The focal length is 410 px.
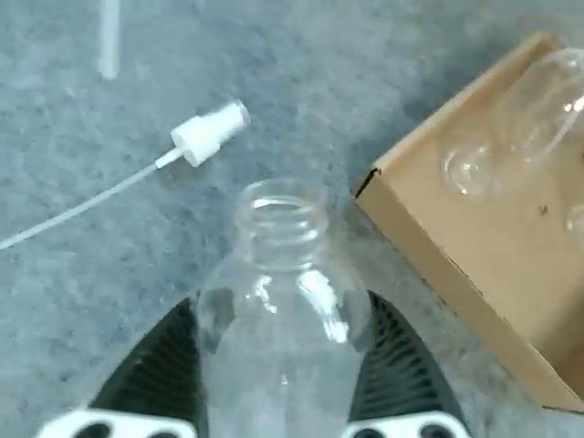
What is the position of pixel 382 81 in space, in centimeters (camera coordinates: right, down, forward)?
(5.3, -9.0, 27.0)

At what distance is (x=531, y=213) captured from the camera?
9.97 inches

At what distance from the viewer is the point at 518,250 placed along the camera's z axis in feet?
0.80

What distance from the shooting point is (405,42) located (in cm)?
28.2

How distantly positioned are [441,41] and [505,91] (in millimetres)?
56

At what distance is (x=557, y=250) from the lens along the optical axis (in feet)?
0.81

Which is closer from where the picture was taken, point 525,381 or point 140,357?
point 140,357

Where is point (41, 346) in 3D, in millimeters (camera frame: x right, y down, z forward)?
(-121, 59, 192)

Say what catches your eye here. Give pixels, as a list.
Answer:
- open bottle [280,213]

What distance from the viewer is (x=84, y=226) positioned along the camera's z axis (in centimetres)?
21.2

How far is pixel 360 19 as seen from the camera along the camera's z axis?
28.3 centimetres

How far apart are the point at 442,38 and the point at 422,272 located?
0.17m

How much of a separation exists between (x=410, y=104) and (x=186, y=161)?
0.15m

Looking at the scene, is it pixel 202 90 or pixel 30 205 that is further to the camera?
pixel 202 90

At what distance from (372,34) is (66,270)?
236 millimetres

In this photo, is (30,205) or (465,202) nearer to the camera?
(30,205)

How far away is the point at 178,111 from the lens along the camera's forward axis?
0.24 m

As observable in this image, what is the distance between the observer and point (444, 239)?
0.24 m
